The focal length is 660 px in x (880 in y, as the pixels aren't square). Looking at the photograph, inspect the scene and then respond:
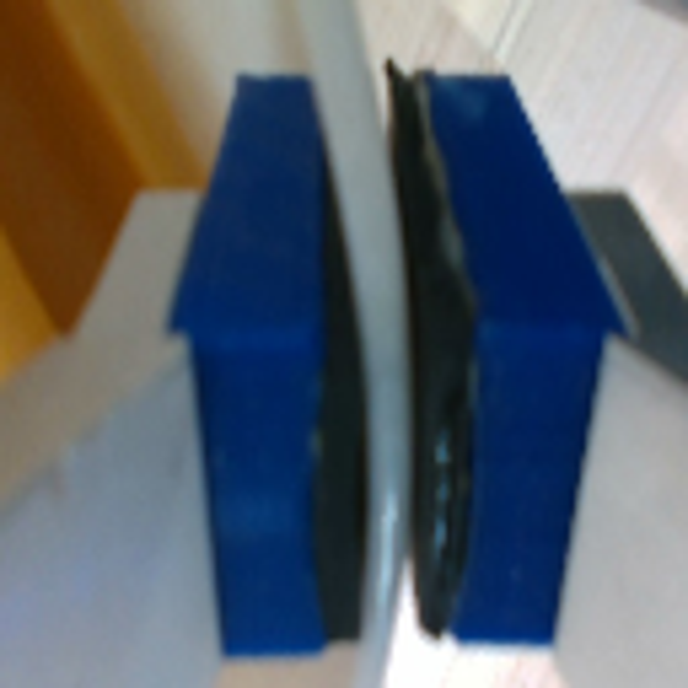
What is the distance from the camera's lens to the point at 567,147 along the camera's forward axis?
292 mm

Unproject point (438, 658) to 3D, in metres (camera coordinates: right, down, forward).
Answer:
(0.049, 0.125, 0.353)

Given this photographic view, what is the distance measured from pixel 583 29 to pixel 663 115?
4.6 cm

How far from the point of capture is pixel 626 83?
28.7 centimetres

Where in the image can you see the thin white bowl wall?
(368, 137)

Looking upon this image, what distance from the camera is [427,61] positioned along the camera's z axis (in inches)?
11.03

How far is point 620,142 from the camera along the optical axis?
0.293 meters

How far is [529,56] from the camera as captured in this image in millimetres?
284

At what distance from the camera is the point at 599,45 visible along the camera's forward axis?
0.284m

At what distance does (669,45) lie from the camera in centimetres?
28.5

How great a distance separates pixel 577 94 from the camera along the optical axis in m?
0.288

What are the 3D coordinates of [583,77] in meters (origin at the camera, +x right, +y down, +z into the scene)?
(0.102, -0.085, 0.286)

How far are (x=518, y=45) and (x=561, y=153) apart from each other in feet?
0.130
